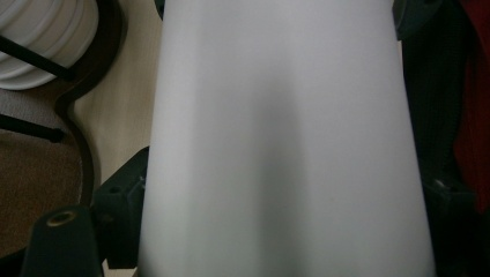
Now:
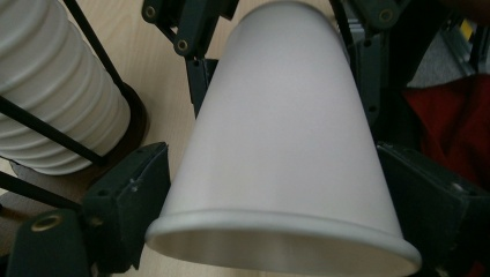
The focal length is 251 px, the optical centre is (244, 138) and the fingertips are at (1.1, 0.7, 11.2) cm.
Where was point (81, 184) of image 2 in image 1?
[47, 101]
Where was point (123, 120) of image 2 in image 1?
[88, 21]
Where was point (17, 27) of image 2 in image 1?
out of view
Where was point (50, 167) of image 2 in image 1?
[3, 80]
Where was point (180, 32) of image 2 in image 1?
out of view
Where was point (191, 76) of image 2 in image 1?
out of view
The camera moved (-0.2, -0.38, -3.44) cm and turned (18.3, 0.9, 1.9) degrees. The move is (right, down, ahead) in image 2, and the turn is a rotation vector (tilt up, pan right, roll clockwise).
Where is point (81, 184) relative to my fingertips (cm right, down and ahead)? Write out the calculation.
Same point in image 1: (47, 101)
Lens distortion: small
With the camera's turn undone = (47, 101) rotated by (-18.3, -0.9, -1.9) degrees = (39, 189)
Parallax in x = 39 - 81 = -42 px
Pixels from centre = 39 - 244 = -205 px
Depth = (focal length × move right - pixels from centre × move ahead) / parallax = (251 × (-0.2) - (-205) × (-3.44)) / (-42) = (-50.2 - 705.2) / (-42) = -755.4 / (-42) = 18.0 cm
Right of the camera = (x - centre x) × depth / focal length = (81 - 244) × 18.0 / 251 = -11.7 cm
Down from the camera = (y - centre y) × depth / focal length = (184 - 138) × 18.0 / 251 = 3.3 cm
From the fingertips = (right, down, depth) - fingertips = (-11.7, 3.3, 18.0) - (1.1, 0.7, 11.2) = (-12.8, 2.6, 6.8) cm
Is that point where the fingertips would close? no
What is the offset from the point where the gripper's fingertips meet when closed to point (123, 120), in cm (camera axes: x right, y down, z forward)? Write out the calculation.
Same point in image 1: (88, 21)
Lens distortion: small
With the camera's turn undone = (88, 21) rotated by (-18.3, -0.9, -1.9) degrees = (94, 113)
Parallax in x = 94 - 123 = -29 px
Pixels from centre = 94 - 244 = -150 px
Depth = (focal length × move right - pixels from centre × move ahead) / parallax = (251 × (-0.2) - (-150) × (-3.44)) / (-29) = (-50.2 - 516) / (-29) = -566.2 / (-29) = 19.5 cm
Right of the camera = (x - centre x) × depth / focal length = (123 - 244) × 19.5 / 251 = -9.4 cm
Down from the camera = (y - centre y) × depth / focal length = (120 - 138) × 19.5 / 251 = -1.4 cm
From the fingertips = (right, down, depth) - fingertips = (-9.4, -1.4, 19.5) - (1.1, 0.7, 11.2) = (-10.5, -2.1, 8.3) cm
Is that point where the fingertips would close? no
